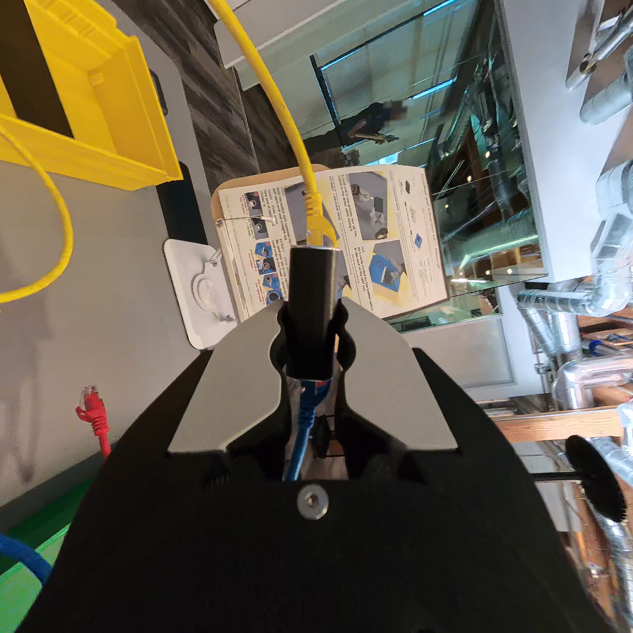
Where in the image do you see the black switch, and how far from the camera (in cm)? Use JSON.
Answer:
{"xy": [310, 318], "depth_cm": 11.4}

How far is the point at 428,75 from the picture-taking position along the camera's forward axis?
4.18 meters

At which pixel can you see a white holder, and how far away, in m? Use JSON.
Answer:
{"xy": [200, 294], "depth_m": 0.560}

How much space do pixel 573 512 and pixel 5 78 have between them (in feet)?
21.50

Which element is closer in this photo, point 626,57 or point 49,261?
point 49,261

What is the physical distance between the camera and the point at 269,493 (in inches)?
2.03

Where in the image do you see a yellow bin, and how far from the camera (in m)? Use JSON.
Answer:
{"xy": [113, 113], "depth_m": 0.435}

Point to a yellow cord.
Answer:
(313, 209)

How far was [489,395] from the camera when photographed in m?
3.79

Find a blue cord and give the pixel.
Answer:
(306,411)

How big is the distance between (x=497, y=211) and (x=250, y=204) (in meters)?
5.14

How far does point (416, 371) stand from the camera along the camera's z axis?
0.279ft

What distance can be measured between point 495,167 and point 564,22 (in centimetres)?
169.7

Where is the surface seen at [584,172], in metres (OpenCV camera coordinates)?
(2.162, -1.159, 2.143)

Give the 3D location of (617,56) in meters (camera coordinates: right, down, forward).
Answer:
(2.289, -1.978, 2.018)

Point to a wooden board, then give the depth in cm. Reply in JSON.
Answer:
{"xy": [229, 184], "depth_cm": 46.5}

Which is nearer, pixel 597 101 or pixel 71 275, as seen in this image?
pixel 71 275

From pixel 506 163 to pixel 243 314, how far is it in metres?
4.17

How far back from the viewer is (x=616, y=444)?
100.00 inches

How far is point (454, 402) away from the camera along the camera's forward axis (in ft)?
0.24

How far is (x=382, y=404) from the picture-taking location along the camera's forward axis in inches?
2.92

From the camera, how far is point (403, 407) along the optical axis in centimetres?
7.3
